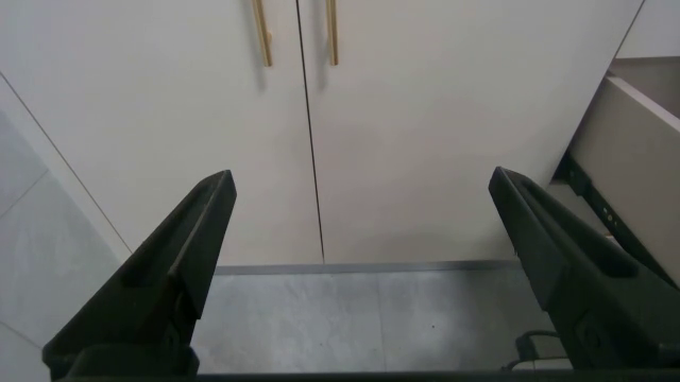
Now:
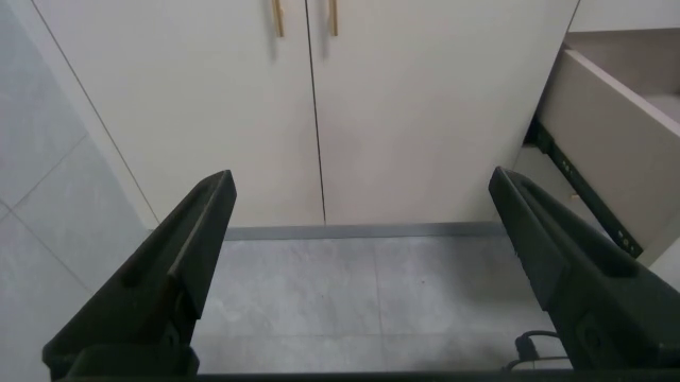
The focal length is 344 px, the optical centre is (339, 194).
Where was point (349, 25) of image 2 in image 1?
[351, 52]
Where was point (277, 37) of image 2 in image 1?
[265, 66]
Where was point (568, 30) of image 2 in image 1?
[616, 56]
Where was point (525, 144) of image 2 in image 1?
[555, 180]
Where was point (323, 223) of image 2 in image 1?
[321, 261]
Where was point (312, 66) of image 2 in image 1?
[308, 98]
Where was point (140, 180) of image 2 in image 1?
[111, 222]
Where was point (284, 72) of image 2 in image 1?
[273, 105]
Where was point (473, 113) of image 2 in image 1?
[495, 147]
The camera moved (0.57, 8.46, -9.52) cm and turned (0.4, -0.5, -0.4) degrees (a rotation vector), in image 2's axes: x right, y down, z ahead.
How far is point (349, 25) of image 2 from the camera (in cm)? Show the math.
In image 1: (351, 52)
Lens distortion: small
Without the rotation = (351, 52) rotated by (-0.4, 0.5, 0.4) degrees = (355, 55)
Parallax in y = 55 - 25 = 30 px
Pixels from centre = 55 - 194 = -139 px
Depth = (focal length * move down - pixels from centre * move ahead) / parallax = (344 * 8.46 - (-139) * (-9.52)) / 30 = (2910.24 - 1323.28) / 30 = 1586.96 / 30 = 52.9 cm
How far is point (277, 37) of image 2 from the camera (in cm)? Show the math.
In image 1: (265, 66)
Lens distortion: small
Without the rotation = (265, 66) rotated by (-0.4, 0.5, 0.4) degrees = (269, 68)
Parallax in y = 68 - 37 = 31 px
Pixels from centre = 68 - 194 = -126 px
Depth = (focal length * move down - pixels from centre * move ahead) / parallax = (344 * 8.46 - (-126) * (-9.52)) / 31 = (2910.24 - 1199.52) / 31 = 1710.72 / 31 = 55.2 cm
